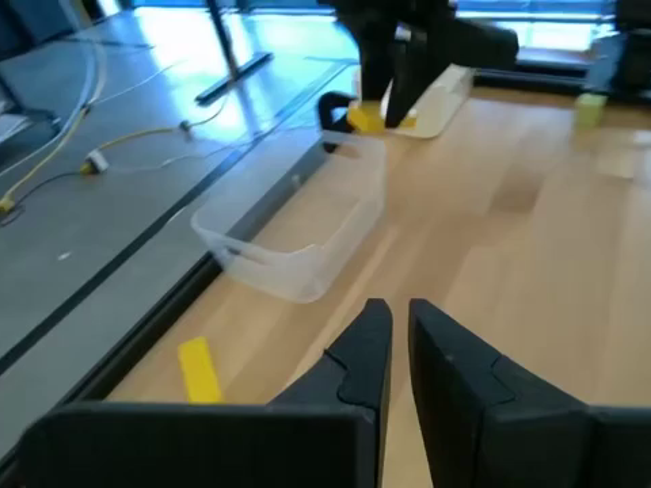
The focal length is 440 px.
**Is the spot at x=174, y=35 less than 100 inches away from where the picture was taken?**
no

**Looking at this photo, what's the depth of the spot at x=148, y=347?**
roughly 43.6 centimeters

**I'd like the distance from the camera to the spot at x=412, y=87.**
roughly 35.7 centimeters

